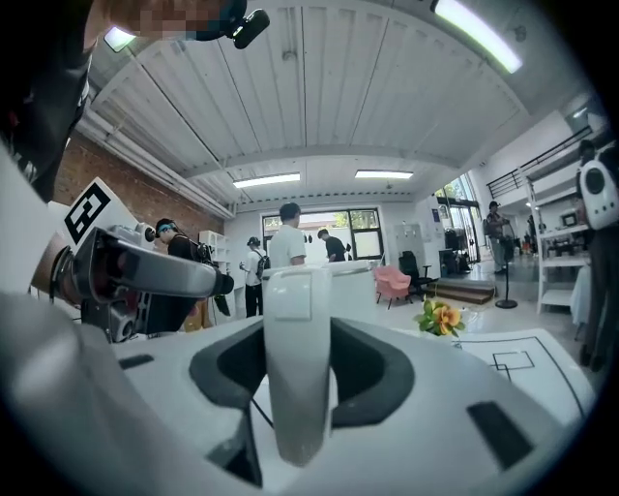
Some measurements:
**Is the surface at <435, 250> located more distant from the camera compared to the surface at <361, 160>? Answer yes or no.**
Yes

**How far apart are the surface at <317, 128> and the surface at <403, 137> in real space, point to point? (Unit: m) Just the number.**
1.42

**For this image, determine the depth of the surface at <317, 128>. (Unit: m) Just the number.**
1.72

